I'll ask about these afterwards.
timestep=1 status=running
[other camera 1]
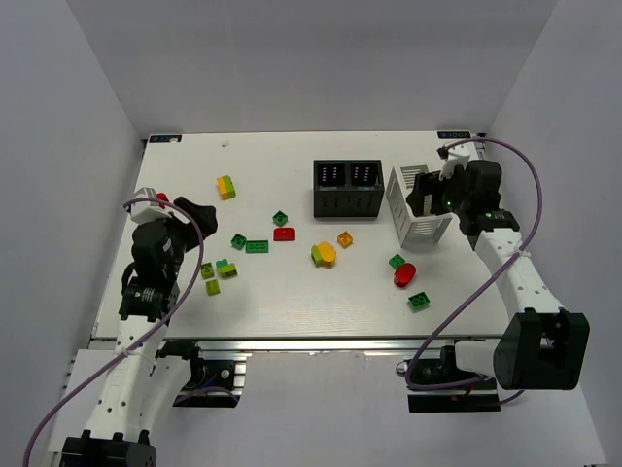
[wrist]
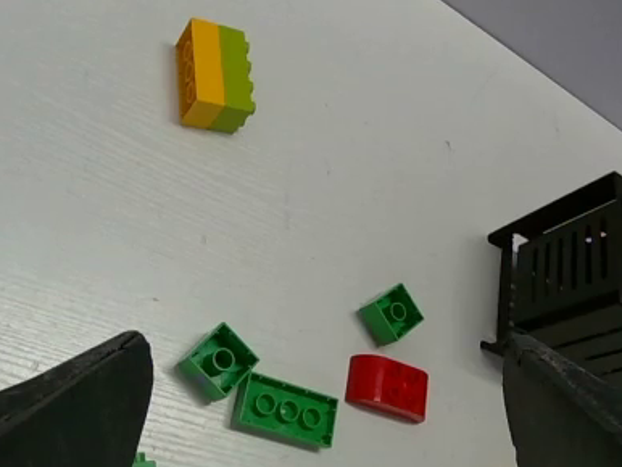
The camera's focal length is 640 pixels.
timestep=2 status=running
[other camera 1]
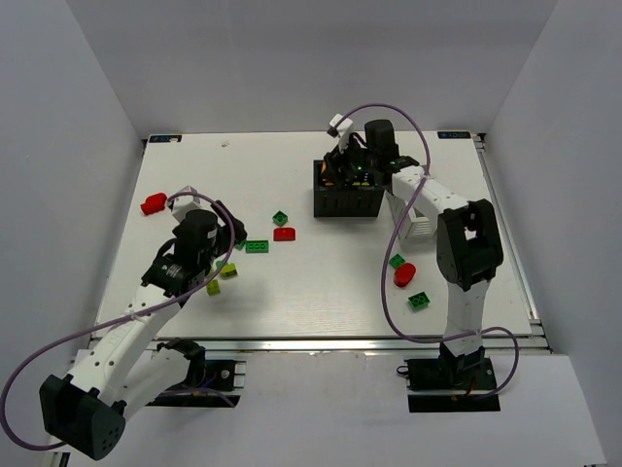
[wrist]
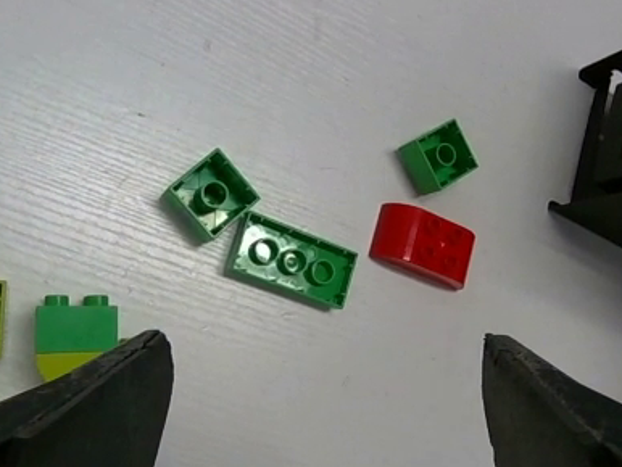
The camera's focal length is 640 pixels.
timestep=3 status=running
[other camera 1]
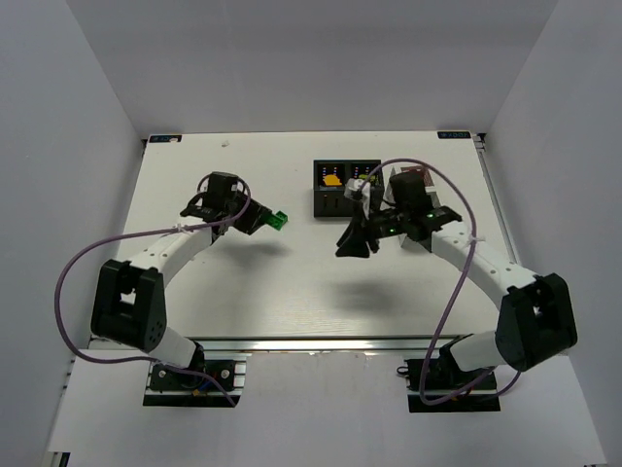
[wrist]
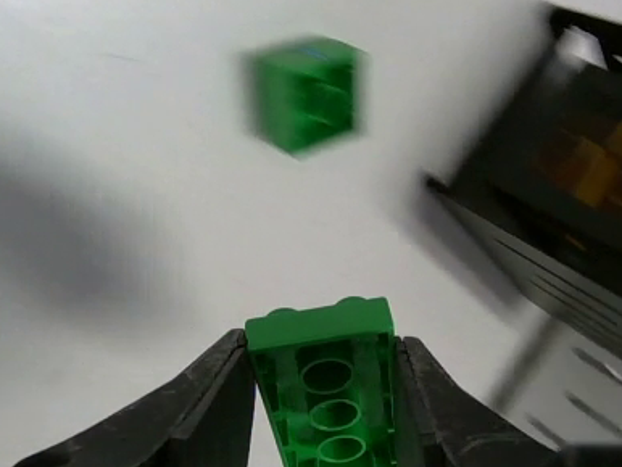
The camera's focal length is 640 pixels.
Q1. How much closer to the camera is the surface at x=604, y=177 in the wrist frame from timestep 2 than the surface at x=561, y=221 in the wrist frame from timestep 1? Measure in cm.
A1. 11 cm

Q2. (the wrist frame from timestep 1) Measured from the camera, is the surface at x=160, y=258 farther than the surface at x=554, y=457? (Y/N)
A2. Y

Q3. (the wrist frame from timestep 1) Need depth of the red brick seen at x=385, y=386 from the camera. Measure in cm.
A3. ~41 cm

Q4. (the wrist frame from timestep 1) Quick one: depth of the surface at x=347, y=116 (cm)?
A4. ~51 cm

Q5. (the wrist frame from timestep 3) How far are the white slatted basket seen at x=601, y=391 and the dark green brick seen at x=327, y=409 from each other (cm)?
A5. ~36 cm

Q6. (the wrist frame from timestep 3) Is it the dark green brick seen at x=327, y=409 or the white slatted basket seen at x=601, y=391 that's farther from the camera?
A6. the white slatted basket

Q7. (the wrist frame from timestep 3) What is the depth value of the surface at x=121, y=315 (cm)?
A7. ~24 cm

